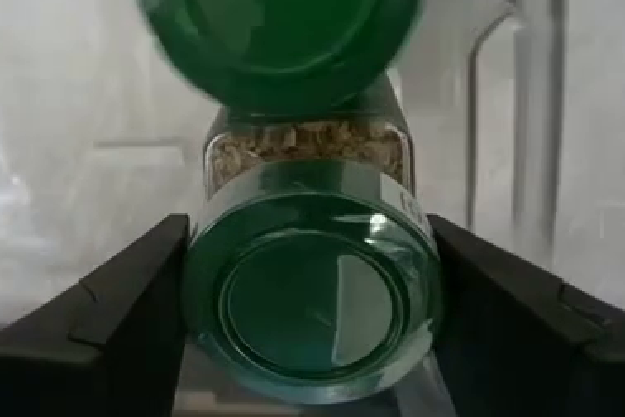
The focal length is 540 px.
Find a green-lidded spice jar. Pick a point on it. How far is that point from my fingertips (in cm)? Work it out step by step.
Where the fingertips would meet: at (305, 238), depth ≈ 11.0 cm
Green-lidded spice jar: at (311, 290), depth ≈ 8.5 cm
Forward = object depth − fingertip depth = 8.5 − 11.0 = -2.5 cm
Right of the fingertips ≈ -0.1 cm
Down from the fingertips ≈ 0.4 cm
Total distance = √(forward² + right² + down²) = √((-2.5)² + (-0.1)² + 0.4²) = 2.5 cm
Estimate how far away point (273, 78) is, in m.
0.086
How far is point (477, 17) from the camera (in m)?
0.182
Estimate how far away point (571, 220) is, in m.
0.205
